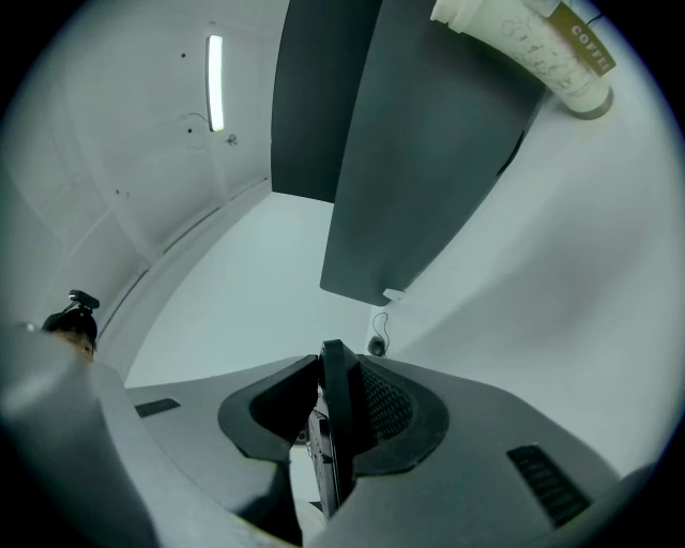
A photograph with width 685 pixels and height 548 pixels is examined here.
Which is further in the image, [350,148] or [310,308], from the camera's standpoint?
[310,308]

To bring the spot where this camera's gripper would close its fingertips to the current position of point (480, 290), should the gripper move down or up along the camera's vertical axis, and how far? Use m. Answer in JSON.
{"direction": "up", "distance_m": 0.028}

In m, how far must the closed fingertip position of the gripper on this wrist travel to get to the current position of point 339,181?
0.260

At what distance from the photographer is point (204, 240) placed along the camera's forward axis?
188.1 centimetres

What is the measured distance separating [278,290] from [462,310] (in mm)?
1506

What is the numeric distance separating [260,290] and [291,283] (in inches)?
12.20

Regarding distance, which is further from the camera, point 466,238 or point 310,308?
point 310,308

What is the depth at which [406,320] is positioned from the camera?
394 mm

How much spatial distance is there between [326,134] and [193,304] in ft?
5.812

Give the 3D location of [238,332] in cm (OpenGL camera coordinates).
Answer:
(-86.7, -49.3, -118.5)

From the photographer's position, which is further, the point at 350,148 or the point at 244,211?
the point at 244,211

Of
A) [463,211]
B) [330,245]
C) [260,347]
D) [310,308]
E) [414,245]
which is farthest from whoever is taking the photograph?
[310,308]

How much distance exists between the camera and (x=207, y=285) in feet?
4.484

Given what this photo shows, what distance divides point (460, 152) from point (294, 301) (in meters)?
1.480

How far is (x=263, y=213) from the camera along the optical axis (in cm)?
223.3

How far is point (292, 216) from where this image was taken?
7.371ft

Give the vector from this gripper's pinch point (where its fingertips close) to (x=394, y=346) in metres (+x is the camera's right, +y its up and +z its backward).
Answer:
(0.151, -0.144, -0.300)

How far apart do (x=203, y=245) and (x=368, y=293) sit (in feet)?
7.956

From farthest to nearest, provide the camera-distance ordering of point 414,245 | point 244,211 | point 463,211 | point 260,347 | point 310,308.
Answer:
1. point 244,211
2. point 310,308
3. point 260,347
4. point 414,245
5. point 463,211

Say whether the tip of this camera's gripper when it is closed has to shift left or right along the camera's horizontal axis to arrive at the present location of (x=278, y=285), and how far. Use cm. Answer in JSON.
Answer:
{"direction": "left", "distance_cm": 60.7}

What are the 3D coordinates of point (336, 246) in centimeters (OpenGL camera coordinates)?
(-1.1, 6.4, -37.8)

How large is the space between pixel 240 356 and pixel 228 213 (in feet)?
7.524

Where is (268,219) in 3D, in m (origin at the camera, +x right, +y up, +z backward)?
(-1.046, 0.770, -2.139)

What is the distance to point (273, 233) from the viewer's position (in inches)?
77.47

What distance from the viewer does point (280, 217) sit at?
7.213 ft

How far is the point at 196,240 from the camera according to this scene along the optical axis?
1862 mm

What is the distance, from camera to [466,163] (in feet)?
0.604
